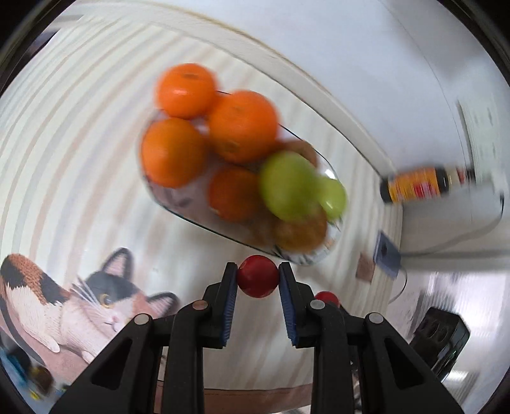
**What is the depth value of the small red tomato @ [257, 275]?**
about 110 mm

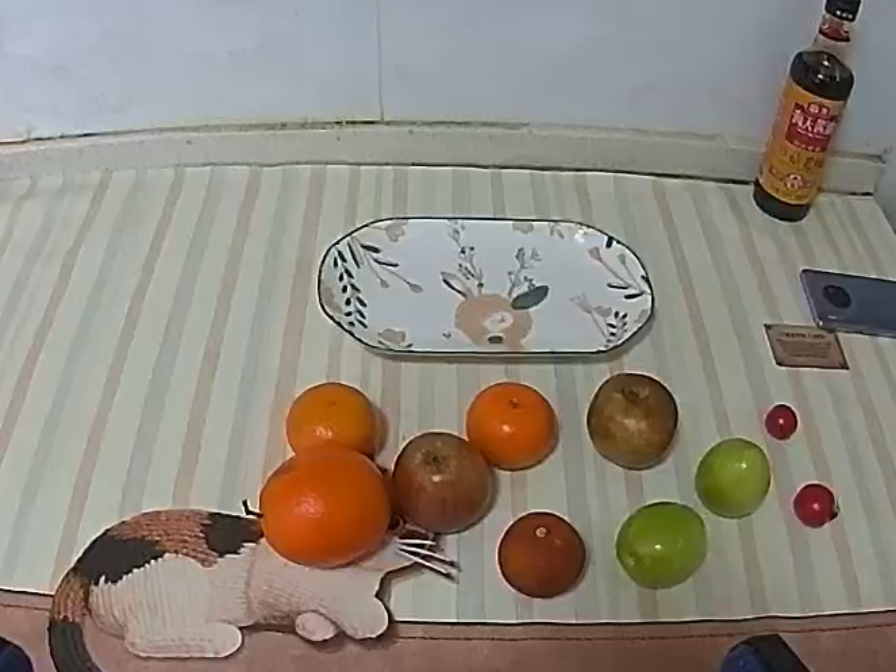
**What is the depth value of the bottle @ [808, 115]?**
about 660 mm

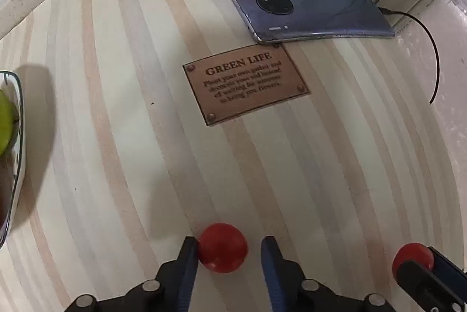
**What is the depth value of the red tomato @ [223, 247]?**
about 110 mm

